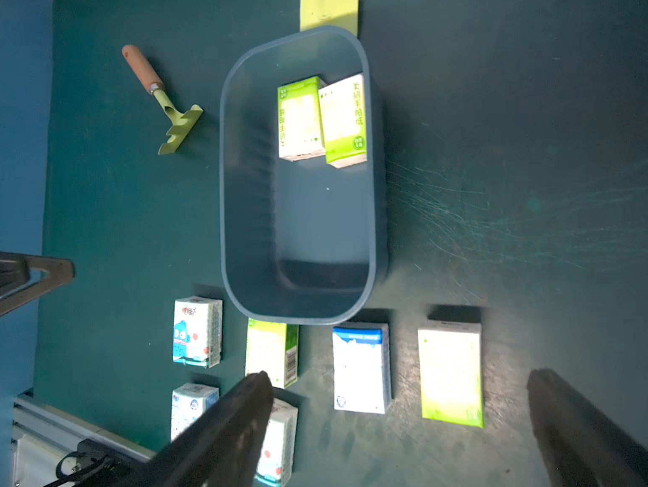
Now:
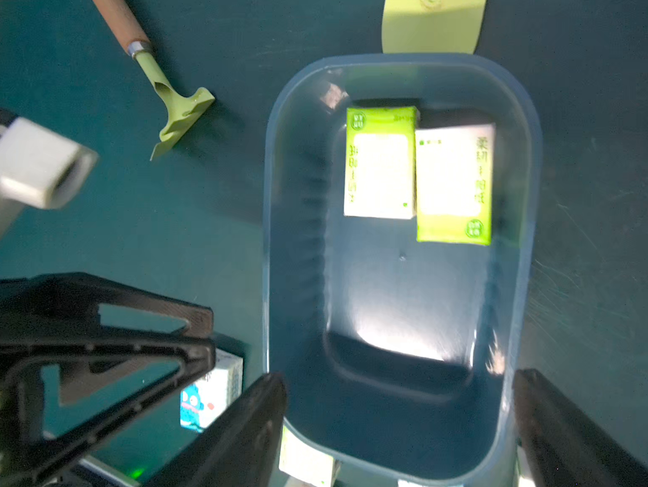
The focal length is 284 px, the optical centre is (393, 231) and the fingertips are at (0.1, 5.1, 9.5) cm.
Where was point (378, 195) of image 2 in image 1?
[299, 138]
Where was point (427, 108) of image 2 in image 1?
[328, 80]
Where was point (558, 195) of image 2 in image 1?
[422, 118]
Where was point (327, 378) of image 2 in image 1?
[277, 287]
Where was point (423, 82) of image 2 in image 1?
[318, 58]
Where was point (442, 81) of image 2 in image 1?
[327, 52]
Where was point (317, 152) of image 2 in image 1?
[261, 121]
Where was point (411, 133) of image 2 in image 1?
[316, 92]
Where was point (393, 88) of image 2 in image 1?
[302, 67]
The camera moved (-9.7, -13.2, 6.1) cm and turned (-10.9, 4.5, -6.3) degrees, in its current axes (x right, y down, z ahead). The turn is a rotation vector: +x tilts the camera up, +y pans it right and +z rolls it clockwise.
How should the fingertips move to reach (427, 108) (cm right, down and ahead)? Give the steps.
Match in image 1: (328, 80)
Lens distortion: small, but non-square pixels can throw off triangulation
Depth ≈ 21.1 cm
Right of the camera ≈ 2.5 cm
Down from the camera ≈ -8.5 cm
From the fingertips = (right, down, depth) - fingertips = (2.5, -8.5, 21.1) - (0.1, 5.1, 9.5) = (2.4, -13.6, 11.6) cm
Between the fingers? no
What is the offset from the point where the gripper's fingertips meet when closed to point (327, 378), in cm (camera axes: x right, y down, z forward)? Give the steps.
Match in image 1: (277, 287)
Lens distortion: small
Without the rotation = (277, 287) rotated by (10.9, -4.5, 6.3) degrees = (249, 219)
Disparity in y = 219 - 378 = -159 px
Pixels from centre = 219 - 231 = -12 px
Depth = (focal length * move down - pixels from centre * move ahead) / disparity = (284 * (-13.2) - (-12) * 6.1) / (-159) = (-3748.8 - (-73.2)) / (-159) = -3675.6 / (-159) = 23.1 cm
Right of the camera ≈ -5.4 cm
Down from the camera ≈ 11.2 cm
From the fingertips = (right, down, depth) - fingertips = (-5.4, 11.2, 23.1) - (0.1, 5.1, 9.5) = (-5.5, 6.1, 13.6) cm
Between the fingers? no
